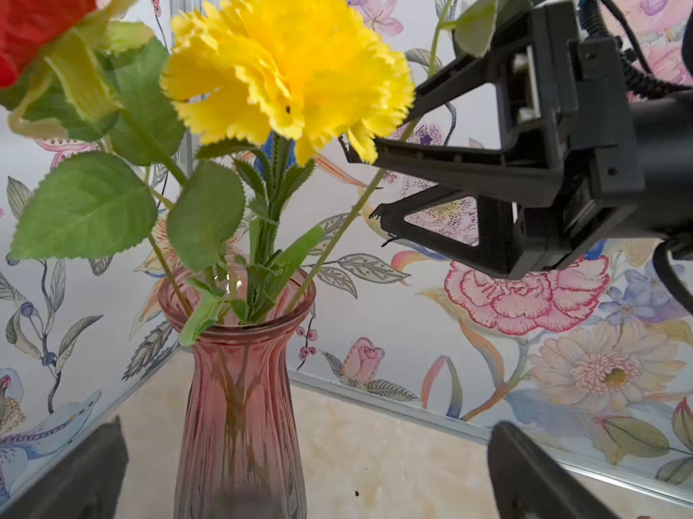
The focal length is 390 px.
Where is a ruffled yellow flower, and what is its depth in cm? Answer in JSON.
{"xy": [288, 67], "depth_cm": 10.6}
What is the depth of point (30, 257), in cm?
11.6
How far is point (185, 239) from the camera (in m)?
0.149
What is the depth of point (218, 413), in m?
0.245
